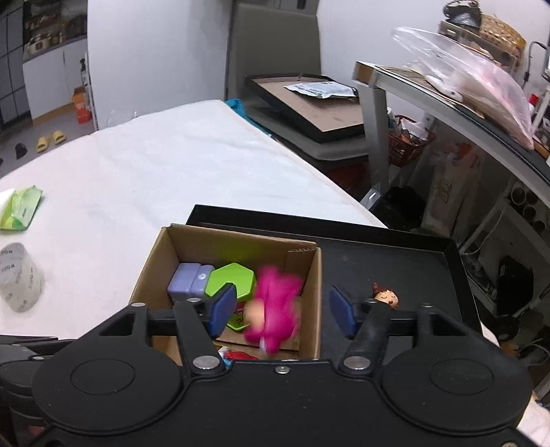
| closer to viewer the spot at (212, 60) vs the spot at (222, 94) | spot at (212, 60) |
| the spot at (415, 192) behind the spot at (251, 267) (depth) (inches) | 22.4 |
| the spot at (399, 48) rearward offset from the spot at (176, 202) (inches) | 10.1 |
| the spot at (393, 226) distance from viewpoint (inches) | 29.1 |
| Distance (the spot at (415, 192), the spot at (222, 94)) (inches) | 56.0 |
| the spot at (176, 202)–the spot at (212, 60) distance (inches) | 57.4 |
